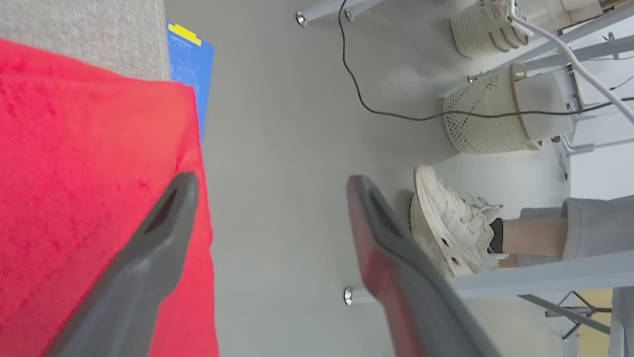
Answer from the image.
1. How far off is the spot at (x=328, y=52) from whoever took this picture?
115.7 cm
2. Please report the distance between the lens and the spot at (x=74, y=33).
17.1 cm
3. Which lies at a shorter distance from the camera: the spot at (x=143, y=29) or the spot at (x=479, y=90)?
the spot at (x=143, y=29)
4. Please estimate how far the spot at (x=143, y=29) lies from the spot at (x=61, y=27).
5.2 cm
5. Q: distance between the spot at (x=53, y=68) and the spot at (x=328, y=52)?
107.0 cm
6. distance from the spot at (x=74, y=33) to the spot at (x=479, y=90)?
162.3 cm
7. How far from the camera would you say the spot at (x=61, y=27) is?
16.4 cm
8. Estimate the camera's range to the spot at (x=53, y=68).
15.4 cm
